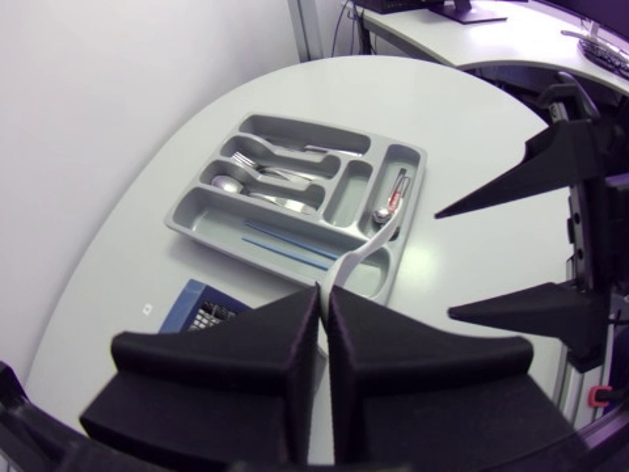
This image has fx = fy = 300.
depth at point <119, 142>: 54.6 centimeters.
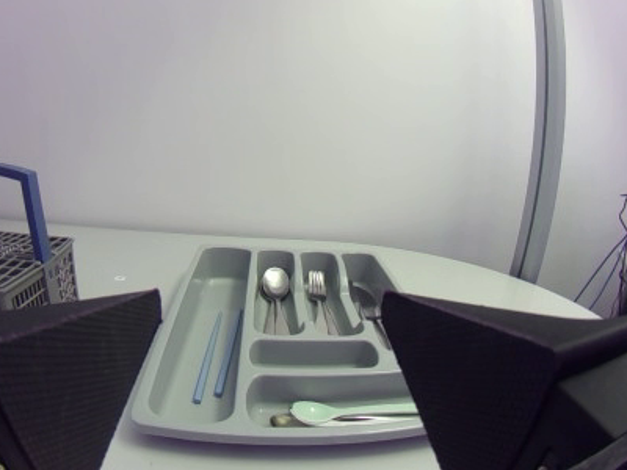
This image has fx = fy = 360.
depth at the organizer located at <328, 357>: 34.8 centimeters.
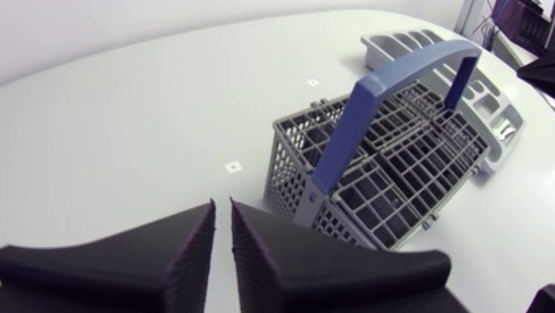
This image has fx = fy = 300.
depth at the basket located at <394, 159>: 25.7 centimeters.
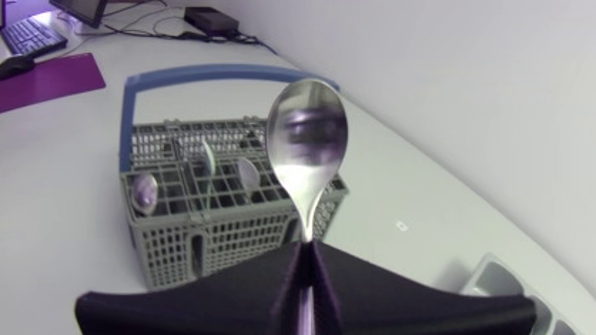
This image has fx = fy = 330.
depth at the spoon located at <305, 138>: 12.2 centimeters.
